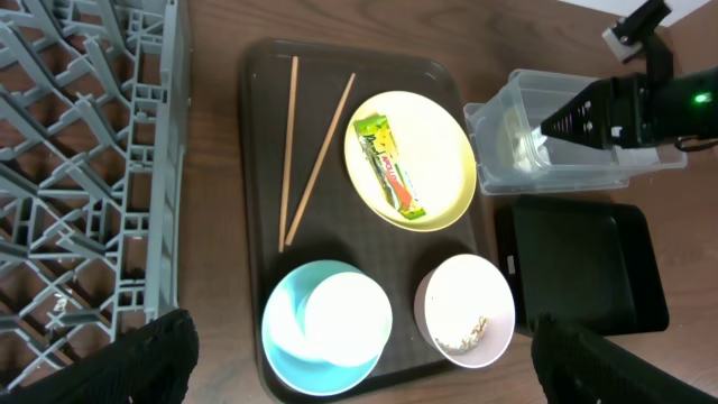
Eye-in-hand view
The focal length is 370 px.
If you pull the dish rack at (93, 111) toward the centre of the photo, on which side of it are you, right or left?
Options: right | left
right
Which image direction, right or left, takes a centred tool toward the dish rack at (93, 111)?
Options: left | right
left
